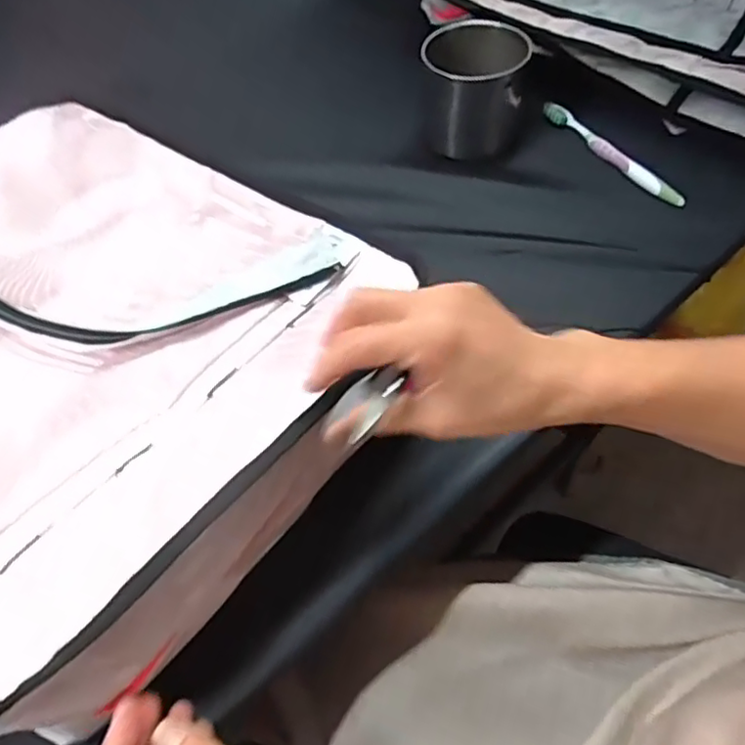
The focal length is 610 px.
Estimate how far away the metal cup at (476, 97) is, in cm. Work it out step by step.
Edge pixels: (476, 18), (476, 160)
Actual size across the line of sight ≈ 14.4 cm
Size in pixels = 160 - 18 = 142 px
Depth = focal length * actual size / size in pixels = 610 * 14.4 / 142 = 61.9 cm
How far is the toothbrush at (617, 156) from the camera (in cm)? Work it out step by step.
Edge pixels: (543, 104), (683, 207)
Actual size across the line of sight ≈ 17.3 cm
Size in pixels = sqrt((683 - 543)^2 + (207 - 104)^2) = 174 px
Depth = focal length * actual size / size in pixels = 610 * 17.3 / 174 = 60.6 cm
